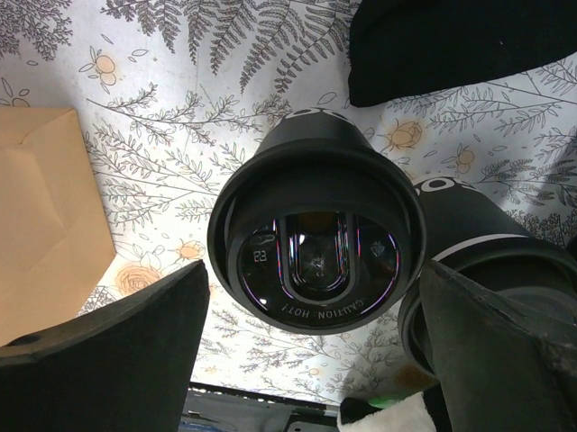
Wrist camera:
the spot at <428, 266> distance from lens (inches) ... 5.3
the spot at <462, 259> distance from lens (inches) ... 6.3
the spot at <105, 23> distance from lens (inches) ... 8.6
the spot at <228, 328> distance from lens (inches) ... 13.2
